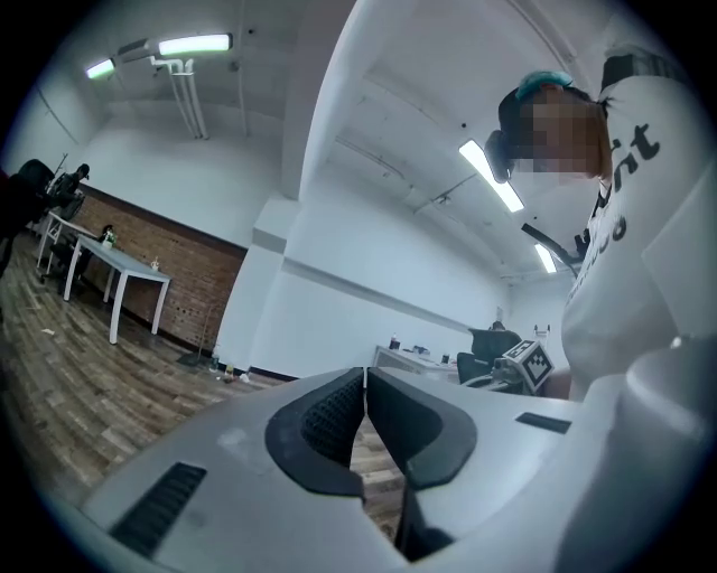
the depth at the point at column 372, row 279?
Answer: I'd say 2.30 meters.
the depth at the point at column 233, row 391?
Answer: I'd say 1.20 meters.
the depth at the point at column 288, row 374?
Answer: I'd say 1.89 meters.
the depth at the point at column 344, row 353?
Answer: I'd say 2.20 meters.
